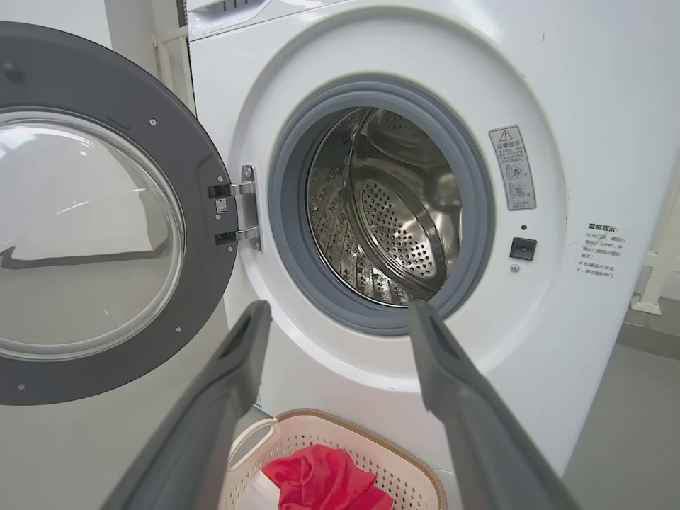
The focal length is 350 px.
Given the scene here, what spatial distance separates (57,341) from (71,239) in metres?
0.142

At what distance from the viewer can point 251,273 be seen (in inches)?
24.48

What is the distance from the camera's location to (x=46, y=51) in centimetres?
37.3

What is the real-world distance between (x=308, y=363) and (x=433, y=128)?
1.348 ft

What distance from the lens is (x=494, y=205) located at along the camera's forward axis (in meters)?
0.380

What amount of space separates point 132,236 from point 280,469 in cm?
39.2

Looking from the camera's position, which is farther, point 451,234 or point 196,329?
point 451,234

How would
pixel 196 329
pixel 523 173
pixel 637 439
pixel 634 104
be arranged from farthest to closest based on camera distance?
pixel 637 439 → pixel 196 329 → pixel 523 173 → pixel 634 104

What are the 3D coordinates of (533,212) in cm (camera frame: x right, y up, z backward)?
(19.2, 4.2, -35.6)

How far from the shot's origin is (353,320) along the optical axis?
53.3 cm

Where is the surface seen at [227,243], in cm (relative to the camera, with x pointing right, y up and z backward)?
(-18.3, 1.8, -56.1)

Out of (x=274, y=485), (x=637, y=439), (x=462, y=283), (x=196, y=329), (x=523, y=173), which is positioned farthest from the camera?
(x=637, y=439)

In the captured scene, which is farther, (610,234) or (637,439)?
(637,439)

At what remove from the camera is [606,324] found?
1.073 ft

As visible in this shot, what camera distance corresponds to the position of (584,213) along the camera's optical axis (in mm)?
316

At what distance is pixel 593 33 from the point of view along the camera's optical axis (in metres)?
0.284

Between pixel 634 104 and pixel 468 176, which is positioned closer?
pixel 634 104

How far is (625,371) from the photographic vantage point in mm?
902

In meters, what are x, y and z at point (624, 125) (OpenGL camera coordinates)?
(0.227, 0.104, -0.287)

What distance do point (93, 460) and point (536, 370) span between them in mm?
809

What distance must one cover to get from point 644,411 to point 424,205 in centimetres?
69.1

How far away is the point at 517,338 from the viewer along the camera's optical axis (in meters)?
0.383

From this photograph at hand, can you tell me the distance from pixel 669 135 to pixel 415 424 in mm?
428
